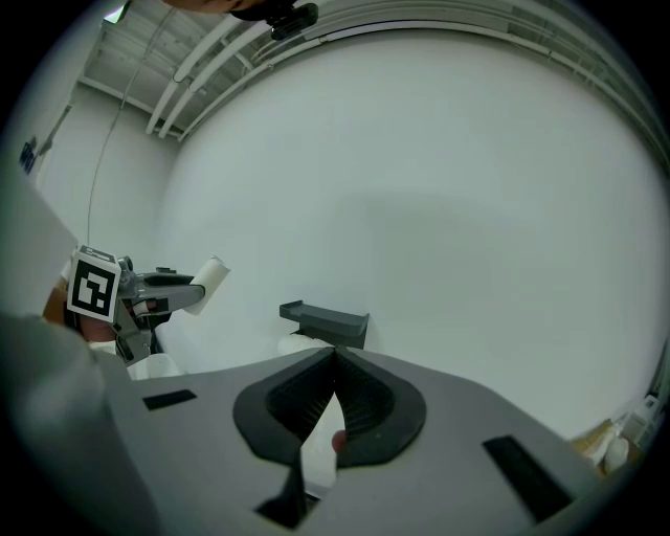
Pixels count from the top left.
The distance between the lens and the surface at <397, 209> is 12 inches.
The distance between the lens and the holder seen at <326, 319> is 10 inches.
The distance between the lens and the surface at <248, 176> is 20 inches.
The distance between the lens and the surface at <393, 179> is 13 inches.
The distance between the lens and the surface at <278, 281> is 16 inches.
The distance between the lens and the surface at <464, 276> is 10 inches.
